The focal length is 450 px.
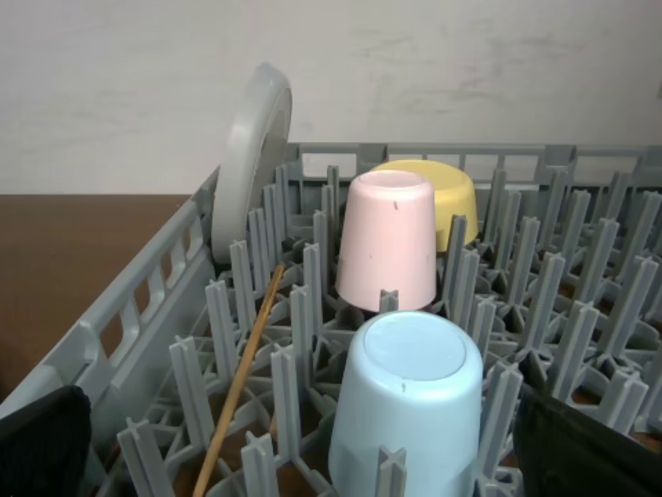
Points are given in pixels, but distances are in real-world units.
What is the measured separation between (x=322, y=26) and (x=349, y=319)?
0.356 meters

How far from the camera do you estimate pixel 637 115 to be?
556 mm

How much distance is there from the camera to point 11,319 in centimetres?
39.1

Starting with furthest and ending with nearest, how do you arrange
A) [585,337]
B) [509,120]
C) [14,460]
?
[509,120] → [585,337] → [14,460]

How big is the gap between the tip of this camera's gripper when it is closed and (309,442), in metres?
0.186

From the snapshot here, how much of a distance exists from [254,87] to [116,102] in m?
0.343

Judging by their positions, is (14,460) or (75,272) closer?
(14,460)

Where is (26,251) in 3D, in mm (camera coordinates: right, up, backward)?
(-359, -4, -501)

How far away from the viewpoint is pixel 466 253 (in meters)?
0.303

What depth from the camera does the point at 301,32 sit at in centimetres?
52.8

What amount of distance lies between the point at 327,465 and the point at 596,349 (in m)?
0.212

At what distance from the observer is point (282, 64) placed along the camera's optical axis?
1.794ft

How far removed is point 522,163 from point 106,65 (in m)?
0.531

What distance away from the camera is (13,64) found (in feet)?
1.839

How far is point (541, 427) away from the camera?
0.287 ft

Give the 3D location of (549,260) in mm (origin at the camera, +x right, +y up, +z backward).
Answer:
(141, -8, -299)

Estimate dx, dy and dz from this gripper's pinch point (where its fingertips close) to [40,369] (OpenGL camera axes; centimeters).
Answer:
(-12.7, -2.1, -10.2)

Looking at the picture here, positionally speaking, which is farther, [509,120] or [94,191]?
[94,191]

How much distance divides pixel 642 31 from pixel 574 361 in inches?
17.12

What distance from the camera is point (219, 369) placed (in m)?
0.302

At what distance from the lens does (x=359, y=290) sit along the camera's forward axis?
0.317 meters

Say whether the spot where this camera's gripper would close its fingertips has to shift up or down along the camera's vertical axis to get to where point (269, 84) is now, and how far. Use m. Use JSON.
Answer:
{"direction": "up", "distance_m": 0.160}

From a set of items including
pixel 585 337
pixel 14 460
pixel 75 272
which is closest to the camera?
pixel 14 460

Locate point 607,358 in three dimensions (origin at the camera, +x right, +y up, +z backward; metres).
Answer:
(0.192, -0.077, -0.325)

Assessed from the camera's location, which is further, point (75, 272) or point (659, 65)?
point (659, 65)

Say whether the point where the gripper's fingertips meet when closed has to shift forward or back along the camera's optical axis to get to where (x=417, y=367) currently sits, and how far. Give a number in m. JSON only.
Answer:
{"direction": "forward", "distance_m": 0.095}

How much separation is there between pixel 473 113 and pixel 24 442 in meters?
0.580
